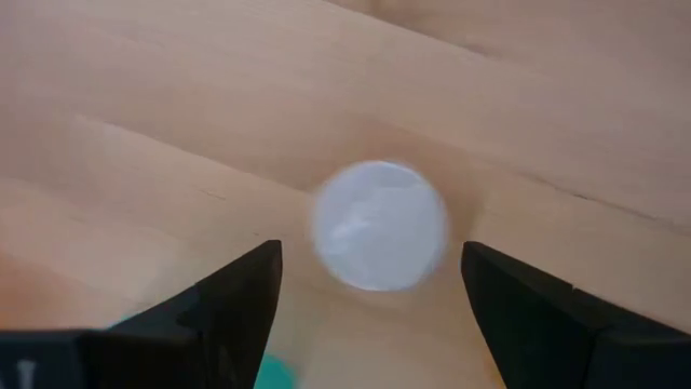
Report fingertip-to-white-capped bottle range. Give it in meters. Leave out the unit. 0.014
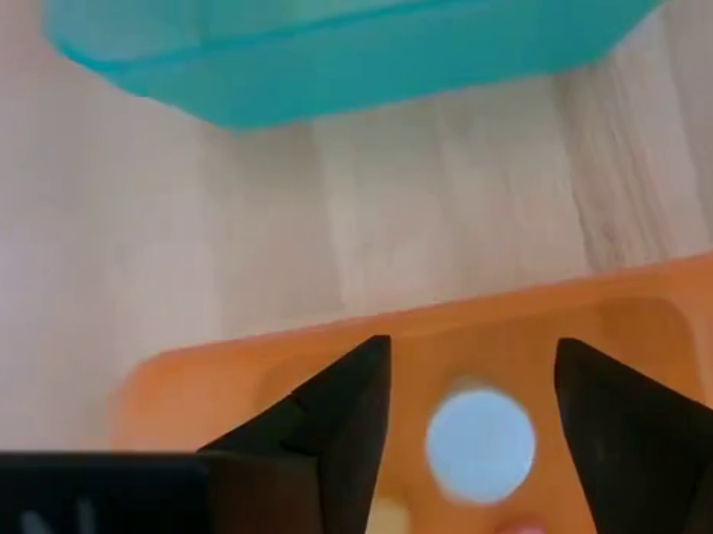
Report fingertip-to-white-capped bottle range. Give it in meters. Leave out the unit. 0.023
